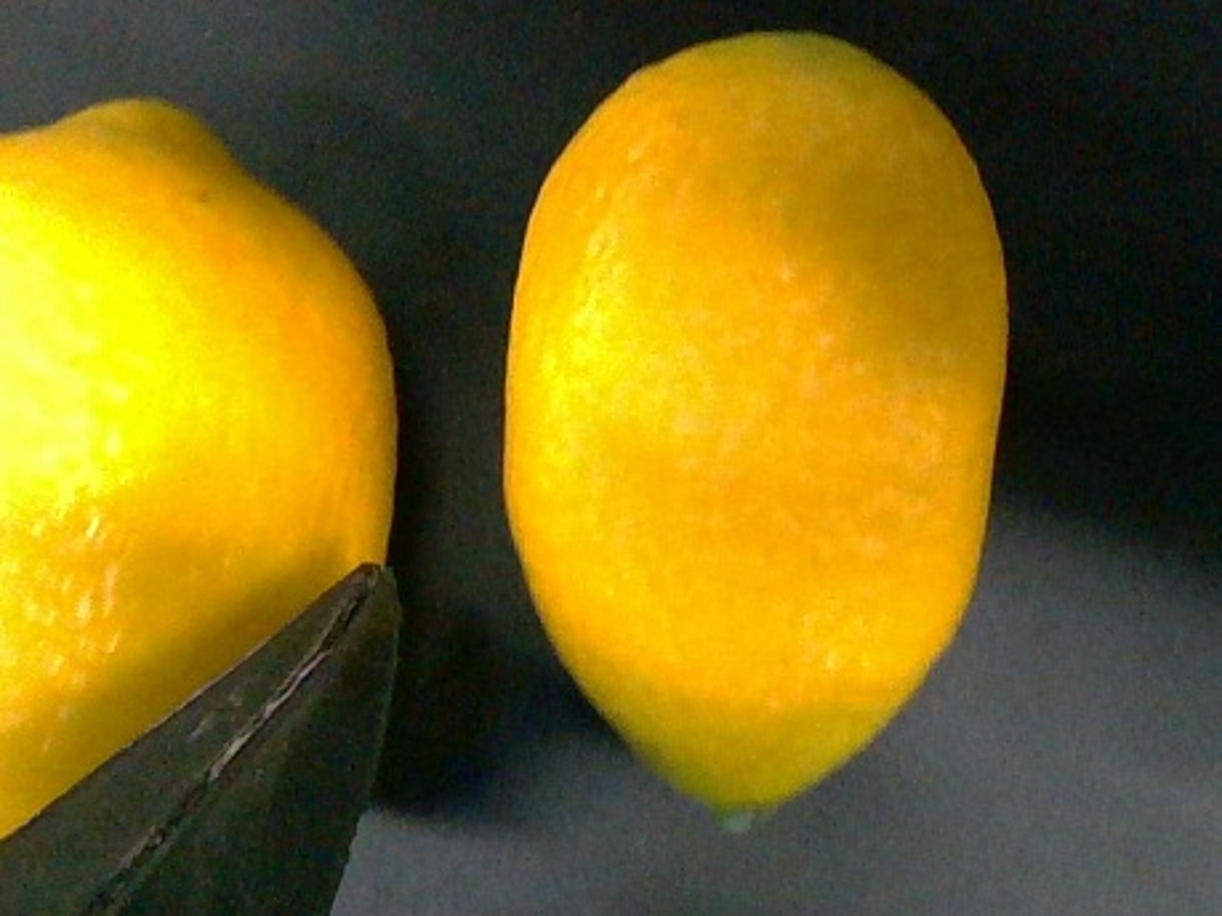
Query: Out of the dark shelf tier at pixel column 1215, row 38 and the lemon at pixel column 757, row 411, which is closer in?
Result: The lemon is nearer the lens.
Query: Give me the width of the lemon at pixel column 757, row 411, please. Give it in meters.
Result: roughly 0.048 m
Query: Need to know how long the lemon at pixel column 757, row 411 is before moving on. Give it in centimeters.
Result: About 7.8 cm.
